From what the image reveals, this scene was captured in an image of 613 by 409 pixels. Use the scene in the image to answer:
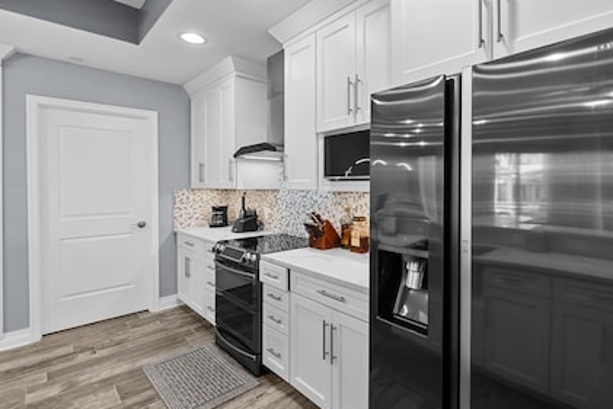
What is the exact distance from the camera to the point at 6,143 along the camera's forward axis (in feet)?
11.0

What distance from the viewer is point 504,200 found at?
0.96 metres

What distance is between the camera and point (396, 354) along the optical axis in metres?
1.32

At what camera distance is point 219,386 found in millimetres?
2493

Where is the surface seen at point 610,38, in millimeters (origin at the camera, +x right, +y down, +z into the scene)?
(751, -409, 737)

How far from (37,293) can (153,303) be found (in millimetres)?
956

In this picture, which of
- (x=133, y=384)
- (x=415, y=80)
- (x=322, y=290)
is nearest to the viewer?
(x=415, y=80)

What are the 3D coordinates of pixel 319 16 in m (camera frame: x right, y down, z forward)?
(0.11, -1.22, 2.22)

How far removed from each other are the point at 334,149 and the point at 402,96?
107cm

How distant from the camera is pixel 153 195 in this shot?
13.2ft

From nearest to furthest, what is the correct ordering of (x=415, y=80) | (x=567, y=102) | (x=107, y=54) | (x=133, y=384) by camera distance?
(x=567, y=102) → (x=415, y=80) → (x=133, y=384) → (x=107, y=54)

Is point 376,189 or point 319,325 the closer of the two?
point 376,189

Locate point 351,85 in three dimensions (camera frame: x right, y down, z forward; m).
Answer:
(0.29, -0.72, 2.06)

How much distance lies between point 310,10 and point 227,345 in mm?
2508

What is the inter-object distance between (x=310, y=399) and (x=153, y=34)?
2771mm

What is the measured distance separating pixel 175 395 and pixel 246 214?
1692 millimetres

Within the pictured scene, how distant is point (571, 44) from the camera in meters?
0.80

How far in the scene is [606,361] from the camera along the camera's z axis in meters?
0.78

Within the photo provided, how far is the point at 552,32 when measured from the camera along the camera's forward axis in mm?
935

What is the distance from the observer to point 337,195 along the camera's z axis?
9.32 ft

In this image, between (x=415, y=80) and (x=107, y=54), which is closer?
(x=415, y=80)

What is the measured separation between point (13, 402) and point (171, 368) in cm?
87
